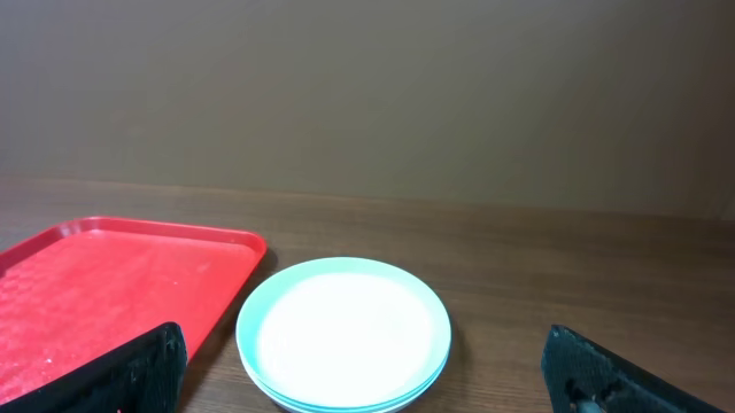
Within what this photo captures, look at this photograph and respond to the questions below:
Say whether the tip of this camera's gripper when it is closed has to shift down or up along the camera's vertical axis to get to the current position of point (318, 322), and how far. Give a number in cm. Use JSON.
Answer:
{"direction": "down", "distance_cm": 7.5}

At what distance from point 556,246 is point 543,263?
0.181 feet

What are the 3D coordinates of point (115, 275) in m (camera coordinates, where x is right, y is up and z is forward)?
(-0.275, -0.078, 0.409)

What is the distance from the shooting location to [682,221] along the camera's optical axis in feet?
1.888

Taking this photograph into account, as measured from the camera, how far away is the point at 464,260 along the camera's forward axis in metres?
0.459

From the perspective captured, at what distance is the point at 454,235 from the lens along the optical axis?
515mm

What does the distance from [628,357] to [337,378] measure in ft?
0.852

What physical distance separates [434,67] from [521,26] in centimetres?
12.5

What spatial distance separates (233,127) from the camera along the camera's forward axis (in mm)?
609

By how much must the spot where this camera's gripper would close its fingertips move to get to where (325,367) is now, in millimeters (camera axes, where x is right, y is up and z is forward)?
(-31, -98, 209)

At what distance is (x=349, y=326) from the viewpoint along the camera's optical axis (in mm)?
345

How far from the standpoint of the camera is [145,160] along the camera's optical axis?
2.137 ft

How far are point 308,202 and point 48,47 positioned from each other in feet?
1.565

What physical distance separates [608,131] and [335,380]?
0.524m

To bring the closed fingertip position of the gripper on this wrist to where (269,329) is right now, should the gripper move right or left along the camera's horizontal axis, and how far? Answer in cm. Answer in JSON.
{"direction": "left", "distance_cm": 8.5}

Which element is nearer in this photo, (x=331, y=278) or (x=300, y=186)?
(x=331, y=278)

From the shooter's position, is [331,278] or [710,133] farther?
[710,133]

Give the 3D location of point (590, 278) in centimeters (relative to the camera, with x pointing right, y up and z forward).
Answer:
(26.6, -8.6, 43.4)

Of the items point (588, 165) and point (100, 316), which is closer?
point (100, 316)

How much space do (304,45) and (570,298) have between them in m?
0.476

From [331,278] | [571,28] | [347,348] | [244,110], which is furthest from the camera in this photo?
[244,110]

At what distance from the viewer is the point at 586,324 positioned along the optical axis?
1.197 ft

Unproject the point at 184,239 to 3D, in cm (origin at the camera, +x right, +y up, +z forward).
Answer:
(-23.3, -4.4, 48.2)

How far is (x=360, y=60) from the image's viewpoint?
21.35 inches

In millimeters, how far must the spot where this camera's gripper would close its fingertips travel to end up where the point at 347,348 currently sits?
245

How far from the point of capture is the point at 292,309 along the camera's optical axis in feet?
1.172

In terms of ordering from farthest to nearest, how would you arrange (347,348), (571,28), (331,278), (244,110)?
(244,110) > (571,28) > (331,278) > (347,348)
